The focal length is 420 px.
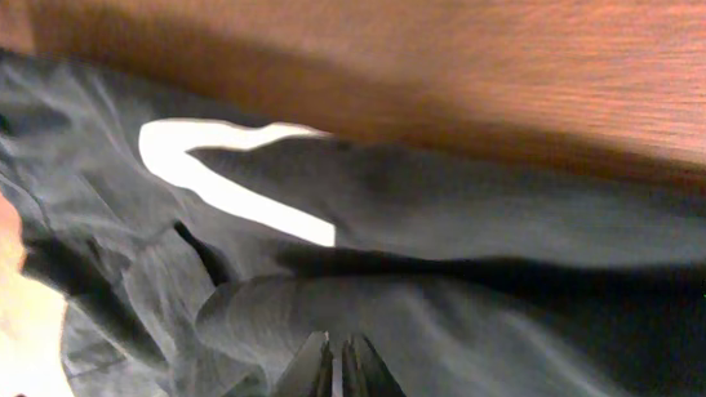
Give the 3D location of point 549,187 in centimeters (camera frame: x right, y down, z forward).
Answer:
(5.0, -0.3, 10.9)

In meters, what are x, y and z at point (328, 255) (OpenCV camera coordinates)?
(-0.009, 0.021, 0.152)

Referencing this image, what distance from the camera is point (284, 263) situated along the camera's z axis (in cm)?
16.5

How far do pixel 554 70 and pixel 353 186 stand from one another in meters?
0.06

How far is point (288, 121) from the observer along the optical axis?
159mm

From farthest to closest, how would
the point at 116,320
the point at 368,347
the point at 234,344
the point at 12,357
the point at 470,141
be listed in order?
the point at 12,357
the point at 116,320
the point at 234,344
the point at 470,141
the point at 368,347

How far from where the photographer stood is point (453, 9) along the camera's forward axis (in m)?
0.12

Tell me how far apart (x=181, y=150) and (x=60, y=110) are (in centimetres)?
11.0

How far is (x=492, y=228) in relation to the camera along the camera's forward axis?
0.371 ft

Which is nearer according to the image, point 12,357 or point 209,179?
point 209,179

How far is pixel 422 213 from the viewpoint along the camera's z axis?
11.8 centimetres

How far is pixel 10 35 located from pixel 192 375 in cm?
22.5

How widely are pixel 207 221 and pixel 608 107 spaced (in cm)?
15.1

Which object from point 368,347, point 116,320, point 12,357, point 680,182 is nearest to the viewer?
point 368,347

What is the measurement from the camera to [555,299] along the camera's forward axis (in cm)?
11.6

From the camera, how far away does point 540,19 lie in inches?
4.31

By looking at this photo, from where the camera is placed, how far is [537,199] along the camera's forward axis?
10.9 centimetres

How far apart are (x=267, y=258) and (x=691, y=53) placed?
0.473 ft

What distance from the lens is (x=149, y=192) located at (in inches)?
7.92

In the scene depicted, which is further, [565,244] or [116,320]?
[116,320]

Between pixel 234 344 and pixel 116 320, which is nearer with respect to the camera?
pixel 234 344

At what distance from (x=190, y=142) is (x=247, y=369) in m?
0.11

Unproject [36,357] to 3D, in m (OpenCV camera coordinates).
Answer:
(-0.322, 0.162, 0.409)
